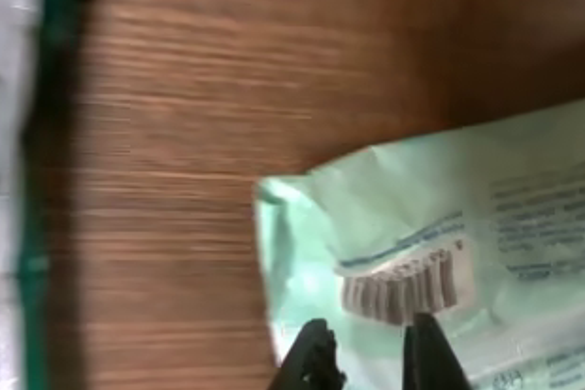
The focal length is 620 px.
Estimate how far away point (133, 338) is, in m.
0.130
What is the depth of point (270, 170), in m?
0.125
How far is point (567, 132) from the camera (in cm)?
13.0
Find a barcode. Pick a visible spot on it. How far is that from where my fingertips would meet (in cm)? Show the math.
Where the fingertips would meet: at (369, 351), depth ≈ 9.5 cm
Barcode: at (412, 291), depth ≈ 12.0 cm
Forward = object depth − fingertip depth = 12.0 − 9.5 = 2.5 cm
Right of the fingertips ≈ 0.8 cm
Down from the fingertips ≈ -0.3 cm
Distance = √(forward² + right² + down²) = √(2.5² + 0.8² + (-0.3)²) = 2.6 cm
